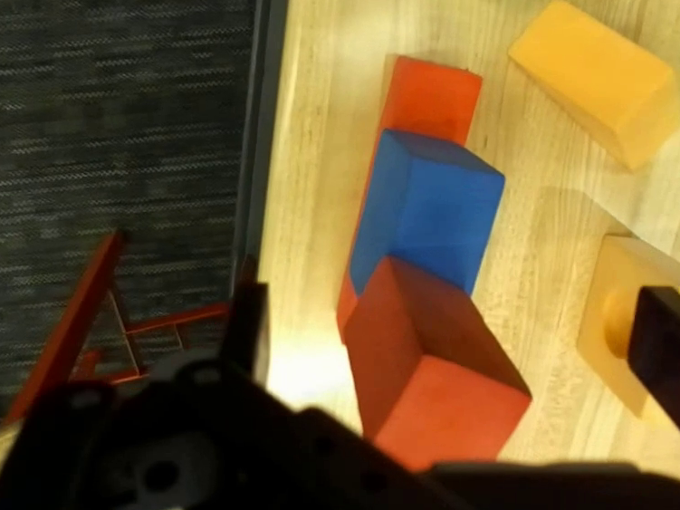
Estimate the distance from the camera to the yellow wedge. 0.314 meters
Looking at this picture, how long is the yellow wedge? 0.096 meters
Checking: how far is the orange block from my camera right now? 0.187 meters
